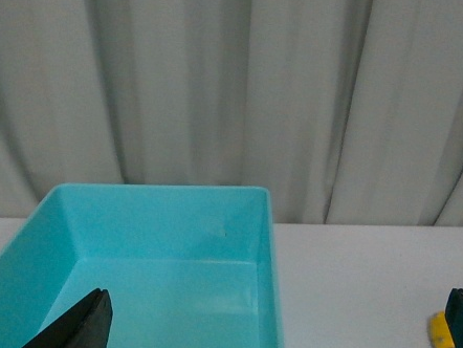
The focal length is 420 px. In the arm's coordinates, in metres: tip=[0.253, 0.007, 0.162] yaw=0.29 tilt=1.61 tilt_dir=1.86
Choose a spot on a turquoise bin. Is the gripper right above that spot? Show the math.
Turquoise bin: pixel (161, 251)
Where the gripper would land: below the image
Error right in the image: about -0.089 m
Error up in the image: about 0.337 m
Image right, in the arm's axes = (cos(yaw), sin(yaw)) = (cos(0.29), sin(0.29)) = (0.958, 0.286)
Image up, in the arm's axes = (-sin(yaw), cos(yaw)) = (-0.286, 0.958)
Move = error right * image right + error up * image up = -0.089 * (0.958, 0.286) + 0.337 * (-0.286, 0.958) = (-0.182, 0.297) m
Target = tip + move = (0.253, 0.007) + (-0.182, 0.297) = (0.071, 0.304) m
Length of the move = sqrt((-0.182)^2 + 0.297^2) = 0.348 m
Lined up (within 0.02 m)? 0.348 >= 0.02, so no
